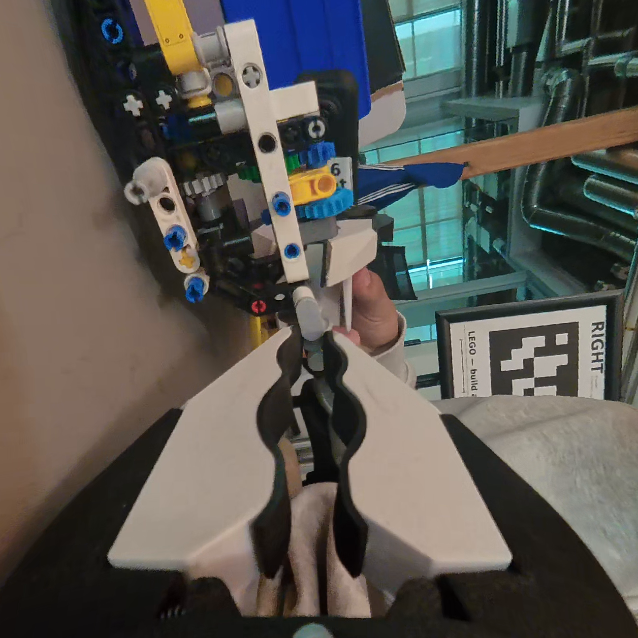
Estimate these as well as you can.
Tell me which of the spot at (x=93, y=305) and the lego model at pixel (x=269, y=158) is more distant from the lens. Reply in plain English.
It would be the lego model at pixel (x=269, y=158).

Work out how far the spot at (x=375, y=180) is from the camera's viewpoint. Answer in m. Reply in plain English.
It's 2.62 meters away.

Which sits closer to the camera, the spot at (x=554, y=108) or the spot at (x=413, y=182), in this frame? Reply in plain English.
It's the spot at (x=413, y=182).

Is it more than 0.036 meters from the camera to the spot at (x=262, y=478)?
yes

